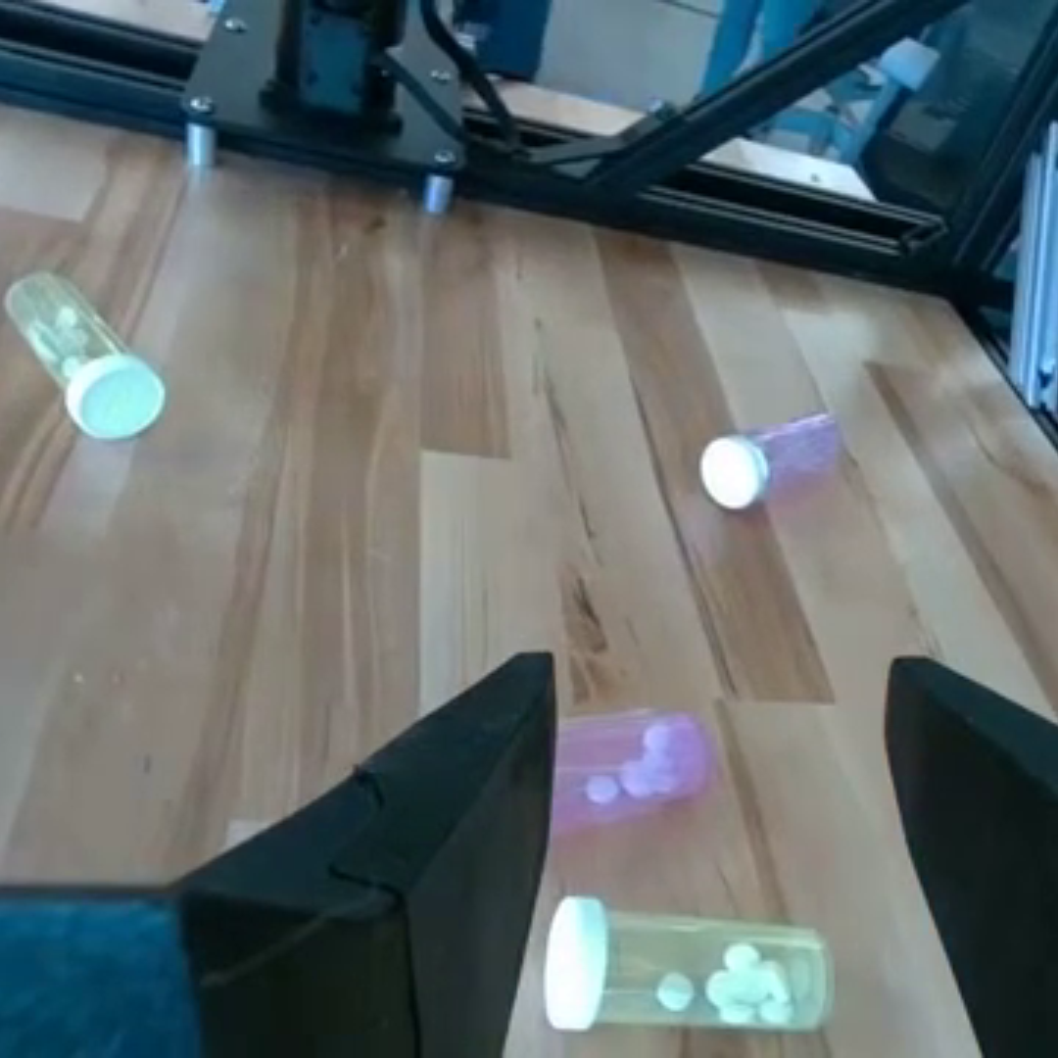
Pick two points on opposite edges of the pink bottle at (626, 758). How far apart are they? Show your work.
Actual size: about 2.6 cm
Edges: (618, 717), (637, 815)
Size in pixels = sqrt((637 - 618)^2 + (815 - 717)^2) = 100 px
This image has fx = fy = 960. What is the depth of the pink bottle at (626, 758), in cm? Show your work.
Depth = focal length * actual size / size in pixels = 960 * 2.6 / 100 = 25.0 cm
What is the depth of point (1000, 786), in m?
0.080
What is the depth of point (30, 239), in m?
0.350
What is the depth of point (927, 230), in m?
0.557
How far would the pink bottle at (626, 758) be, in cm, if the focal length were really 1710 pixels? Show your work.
Depth = focal length * actual size / size in pixels = 1710 * 2.6 / 100 = 44.5 cm
